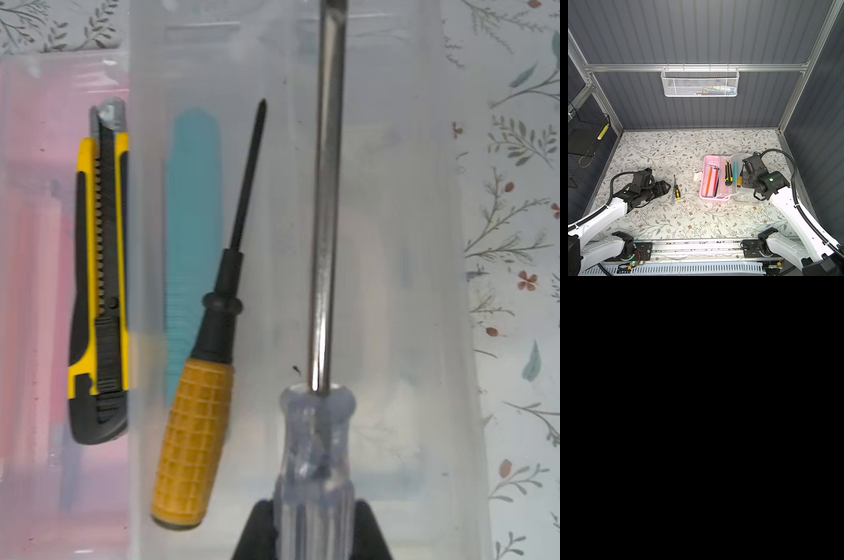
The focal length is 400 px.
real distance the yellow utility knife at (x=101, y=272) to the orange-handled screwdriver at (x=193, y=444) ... 10 centimetres.
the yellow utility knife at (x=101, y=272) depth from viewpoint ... 20 centimetres.
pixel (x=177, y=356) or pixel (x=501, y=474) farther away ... Pixel (x=501, y=474).
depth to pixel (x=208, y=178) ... 17 centimetres.
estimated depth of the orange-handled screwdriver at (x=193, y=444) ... 14 centimetres.
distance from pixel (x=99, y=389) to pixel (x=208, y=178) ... 10 centimetres.
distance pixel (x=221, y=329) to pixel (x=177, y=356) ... 2 centimetres.
